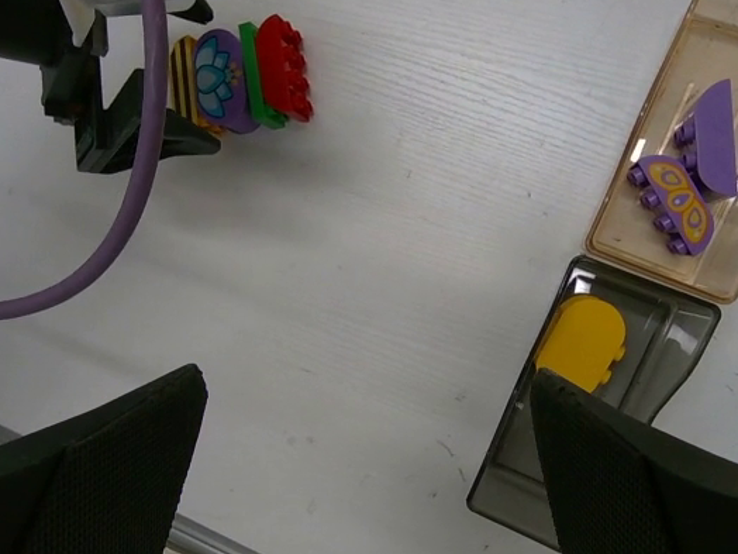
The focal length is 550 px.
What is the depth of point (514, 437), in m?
0.378
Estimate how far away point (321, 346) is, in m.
0.407
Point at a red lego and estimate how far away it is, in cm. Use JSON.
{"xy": [280, 61], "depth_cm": 36.1}
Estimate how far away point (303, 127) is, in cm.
39.4
